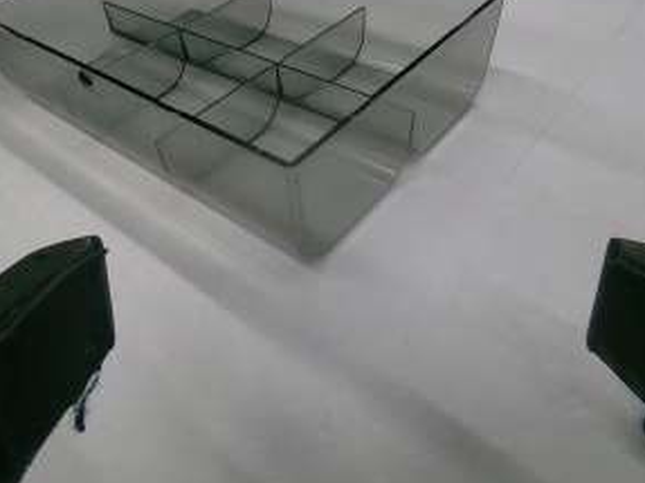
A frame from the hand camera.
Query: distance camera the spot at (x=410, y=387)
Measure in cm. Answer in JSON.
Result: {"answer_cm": 13}
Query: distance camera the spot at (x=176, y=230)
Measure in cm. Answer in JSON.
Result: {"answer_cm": 17}
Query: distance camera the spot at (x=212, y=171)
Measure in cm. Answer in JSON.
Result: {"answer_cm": 15}
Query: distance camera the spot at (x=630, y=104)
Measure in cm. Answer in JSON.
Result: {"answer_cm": 20}
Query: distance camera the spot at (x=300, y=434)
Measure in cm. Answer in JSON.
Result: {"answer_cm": 12}
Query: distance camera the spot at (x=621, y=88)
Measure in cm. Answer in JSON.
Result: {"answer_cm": 21}
